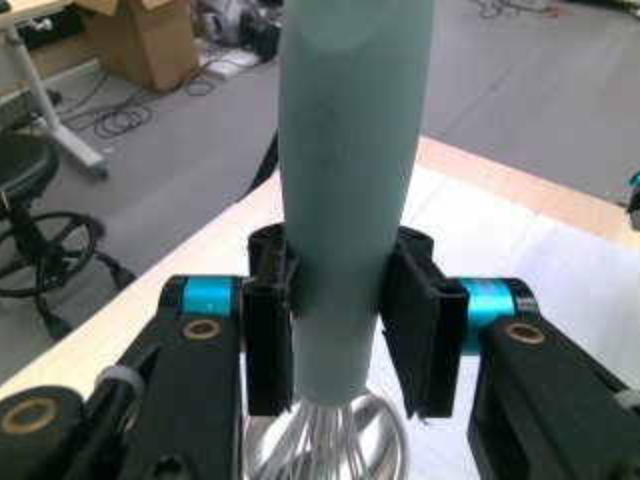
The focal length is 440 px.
How far is the point at (x=245, y=257) from where the picture was taken?
[a] 0.53 m
[b] 0.29 m
-> [a] 0.53 m
Which is at a greater distance from the camera, the point at (x=43, y=255) or the point at (x=49, y=43)?
[a] the point at (x=43, y=255)
[b] the point at (x=49, y=43)
-> [b] the point at (x=49, y=43)
Estimate, in the real 3D scene, the distance from the point at (x=507, y=55) to the point at (x=49, y=43).
[a] 4.81 m
[b] 9.72 m
[c] 1.18 m
[d] 2.38 m
-> [d] 2.38 m
How far apart are the point at (x=441, y=107) and the point at (x=43, y=255) in real space, point to point?
[a] 3.01 m
[b] 1.68 m
-> [b] 1.68 m
How far are the point at (x=449, y=129) and the point at (x=49, y=237) from each other?
[a] 5.64 m
[b] 0.83 m
[c] 1.57 m
[d] 2.98 m
-> [c] 1.57 m
I'd like to know which is nearer the camera: the point at (x=449, y=129) or the point at (x=507, y=55).
[a] the point at (x=507, y=55)
[b] the point at (x=449, y=129)
-> [b] the point at (x=449, y=129)
I'm checking: the point at (x=49, y=237) further than 3 m from the camera?
[a] Yes
[b] No
-> [b] No
In this picture, how far from the camera is the point at (x=441, y=107)?
[a] 1.98 m
[b] 0.97 m
-> [a] 1.98 m
